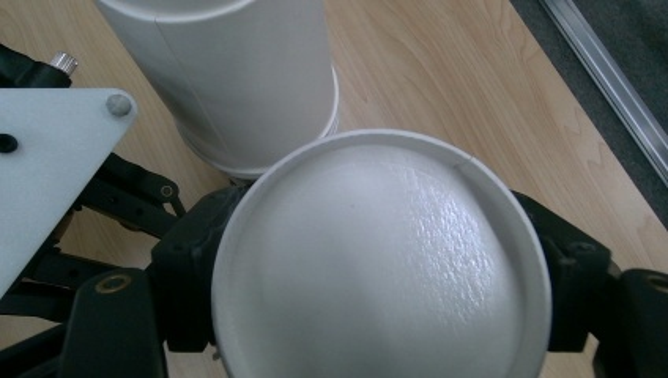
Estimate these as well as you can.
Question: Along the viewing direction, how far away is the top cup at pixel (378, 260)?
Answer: From the viewpoint of this photo, the top cup at pixel (378, 260) is 0.076 m away.

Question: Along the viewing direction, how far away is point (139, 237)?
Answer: From the viewpoint of this photo, point (139, 237) is 0.306 m away.

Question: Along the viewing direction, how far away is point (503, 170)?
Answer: From the viewpoint of this photo, point (503, 170) is 0.321 m away.

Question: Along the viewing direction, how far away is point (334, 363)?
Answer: From the viewpoint of this photo, point (334, 363) is 0.074 m away.

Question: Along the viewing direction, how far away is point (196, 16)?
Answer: From the viewpoint of this photo, point (196, 16) is 0.088 m away.

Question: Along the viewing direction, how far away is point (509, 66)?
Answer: From the viewpoint of this photo, point (509, 66) is 0.342 m away.

